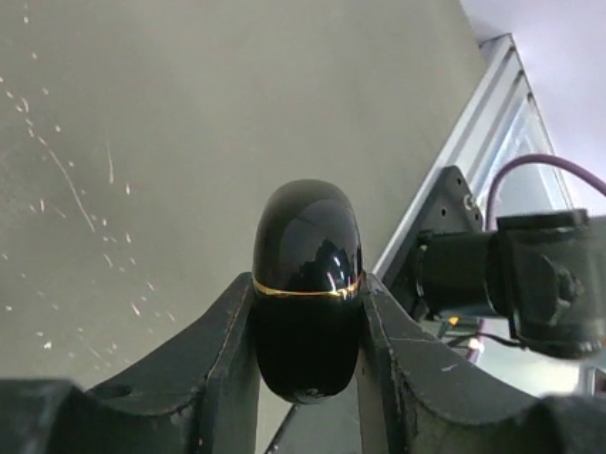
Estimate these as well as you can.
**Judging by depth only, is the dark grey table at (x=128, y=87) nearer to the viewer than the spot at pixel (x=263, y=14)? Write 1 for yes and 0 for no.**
1

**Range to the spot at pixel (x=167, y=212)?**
About 27.1 centimeters from the camera.

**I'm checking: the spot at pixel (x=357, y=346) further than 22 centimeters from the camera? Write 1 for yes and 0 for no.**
0

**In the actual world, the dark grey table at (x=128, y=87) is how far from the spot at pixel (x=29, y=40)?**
Around 4.7 centimeters.

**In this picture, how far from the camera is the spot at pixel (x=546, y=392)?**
60.1 centimeters.

